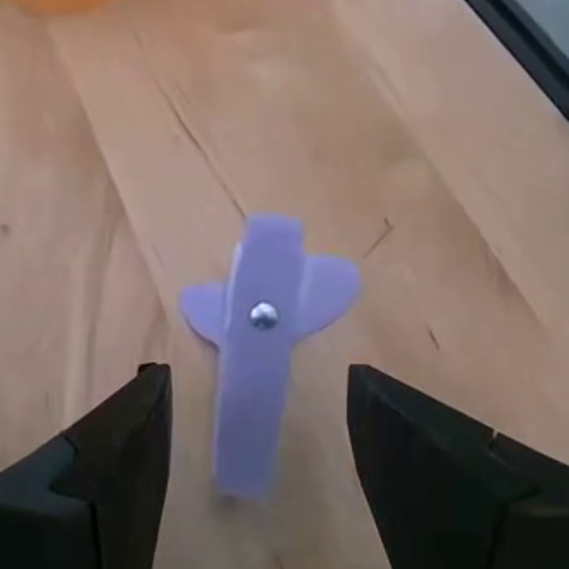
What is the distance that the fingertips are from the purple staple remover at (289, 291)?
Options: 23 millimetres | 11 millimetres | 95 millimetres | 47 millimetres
23 millimetres

